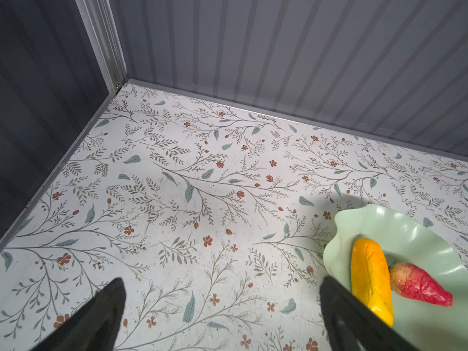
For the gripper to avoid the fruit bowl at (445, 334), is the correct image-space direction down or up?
up

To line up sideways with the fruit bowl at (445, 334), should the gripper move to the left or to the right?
right

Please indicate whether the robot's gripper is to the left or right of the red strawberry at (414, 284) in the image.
left

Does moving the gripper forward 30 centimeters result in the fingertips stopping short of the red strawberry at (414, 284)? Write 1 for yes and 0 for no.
0

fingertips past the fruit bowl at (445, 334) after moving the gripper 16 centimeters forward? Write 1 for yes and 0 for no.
1

